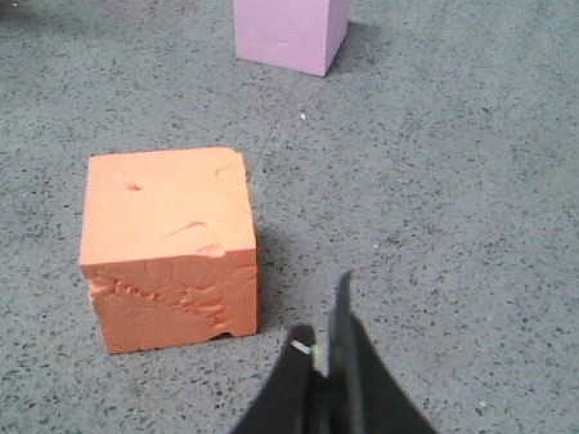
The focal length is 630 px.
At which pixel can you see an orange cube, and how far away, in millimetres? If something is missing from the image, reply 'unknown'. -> (x=171, y=246), 237 millimetres
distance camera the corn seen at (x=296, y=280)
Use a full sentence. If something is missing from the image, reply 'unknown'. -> unknown
